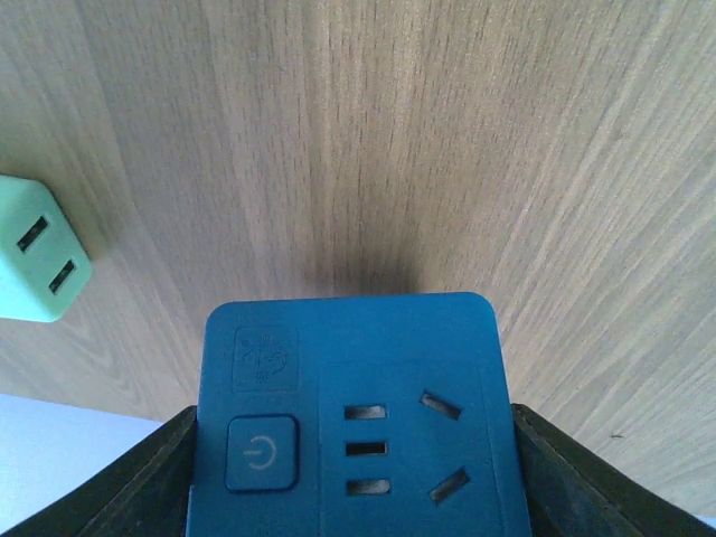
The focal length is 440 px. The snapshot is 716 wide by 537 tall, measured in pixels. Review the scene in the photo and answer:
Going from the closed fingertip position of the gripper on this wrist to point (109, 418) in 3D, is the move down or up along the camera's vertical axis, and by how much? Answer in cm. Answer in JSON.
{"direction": "down", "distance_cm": 5.5}

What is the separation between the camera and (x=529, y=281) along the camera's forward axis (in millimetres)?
123

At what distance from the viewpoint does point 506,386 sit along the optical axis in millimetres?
82

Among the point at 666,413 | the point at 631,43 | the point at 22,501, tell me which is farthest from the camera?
the point at 22,501

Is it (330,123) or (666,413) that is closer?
(330,123)

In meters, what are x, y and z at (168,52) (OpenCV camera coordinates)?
(-0.039, -0.046, 0.090)

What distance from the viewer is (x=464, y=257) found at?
0.120 metres

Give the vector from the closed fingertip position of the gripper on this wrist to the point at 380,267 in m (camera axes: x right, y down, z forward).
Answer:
(0.006, -0.036, 0.033)

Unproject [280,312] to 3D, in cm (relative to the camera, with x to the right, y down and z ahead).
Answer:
(-1.5, 0.8, 8.8)

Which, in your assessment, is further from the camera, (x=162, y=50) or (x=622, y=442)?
(x=622, y=442)

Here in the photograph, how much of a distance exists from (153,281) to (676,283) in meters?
0.160

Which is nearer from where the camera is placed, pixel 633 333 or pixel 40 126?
pixel 40 126

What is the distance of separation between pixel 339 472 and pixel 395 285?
67mm

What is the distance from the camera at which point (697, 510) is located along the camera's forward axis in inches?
8.93

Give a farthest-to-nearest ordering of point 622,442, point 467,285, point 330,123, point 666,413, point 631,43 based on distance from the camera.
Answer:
point 622,442 → point 666,413 → point 467,285 → point 330,123 → point 631,43

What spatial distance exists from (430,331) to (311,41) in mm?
61

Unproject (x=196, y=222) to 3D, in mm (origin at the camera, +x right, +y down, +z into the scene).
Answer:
(-46, -15, 127)

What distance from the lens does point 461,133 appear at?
0.094 meters

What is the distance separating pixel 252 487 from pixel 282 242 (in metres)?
0.070

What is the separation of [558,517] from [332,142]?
3.38 inches

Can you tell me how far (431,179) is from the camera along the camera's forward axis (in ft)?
0.339

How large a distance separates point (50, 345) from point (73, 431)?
0.122 meters

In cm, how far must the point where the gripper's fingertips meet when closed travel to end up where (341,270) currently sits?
5.1

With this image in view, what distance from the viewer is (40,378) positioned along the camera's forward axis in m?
0.236

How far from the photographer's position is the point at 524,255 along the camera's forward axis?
0.116 m

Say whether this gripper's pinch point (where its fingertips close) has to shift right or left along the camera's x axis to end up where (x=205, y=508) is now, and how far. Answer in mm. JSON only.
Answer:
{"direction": "left", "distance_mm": 27}

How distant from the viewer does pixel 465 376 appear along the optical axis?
8.2 centimetres
